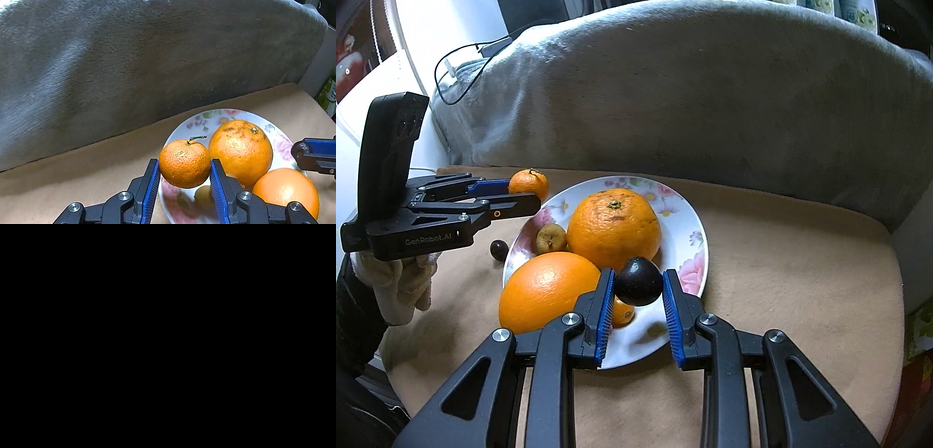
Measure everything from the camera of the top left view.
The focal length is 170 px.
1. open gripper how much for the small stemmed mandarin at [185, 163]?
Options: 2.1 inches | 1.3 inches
1.3 inches
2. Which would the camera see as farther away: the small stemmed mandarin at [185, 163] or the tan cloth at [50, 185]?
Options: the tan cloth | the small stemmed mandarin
the tan cloth
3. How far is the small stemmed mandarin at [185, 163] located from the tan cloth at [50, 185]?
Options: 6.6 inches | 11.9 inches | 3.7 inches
6.6 inches
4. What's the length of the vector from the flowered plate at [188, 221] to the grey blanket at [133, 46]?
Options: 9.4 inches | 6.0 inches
6.0 inches
